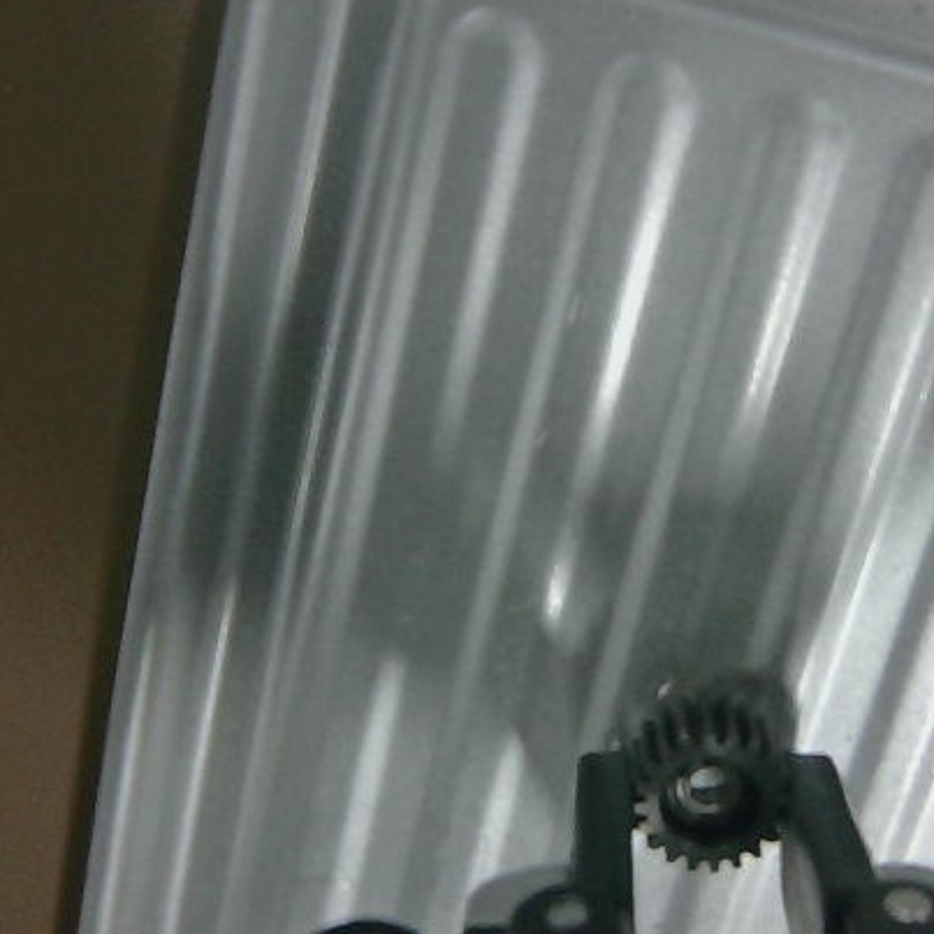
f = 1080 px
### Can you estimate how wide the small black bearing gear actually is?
2.1 cm

